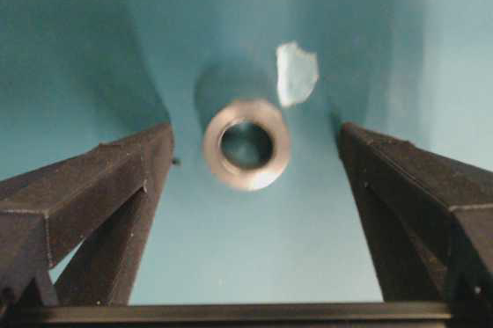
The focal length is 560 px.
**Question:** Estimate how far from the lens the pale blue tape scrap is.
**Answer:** The pale blue tape scrap sits about 15.5 cm away.

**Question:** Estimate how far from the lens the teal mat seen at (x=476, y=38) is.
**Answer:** The teal mat sits about 15.3 cm away.

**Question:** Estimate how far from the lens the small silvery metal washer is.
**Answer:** The small silvery metal washer sits about 15.9 cm away.

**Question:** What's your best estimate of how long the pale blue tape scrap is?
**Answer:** My estimate is 1.7 cm.

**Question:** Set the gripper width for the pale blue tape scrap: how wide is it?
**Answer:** Maybe 1.2 cm.

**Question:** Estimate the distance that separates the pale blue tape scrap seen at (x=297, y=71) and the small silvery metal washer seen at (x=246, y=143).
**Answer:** Best guess: 2.5 cm.

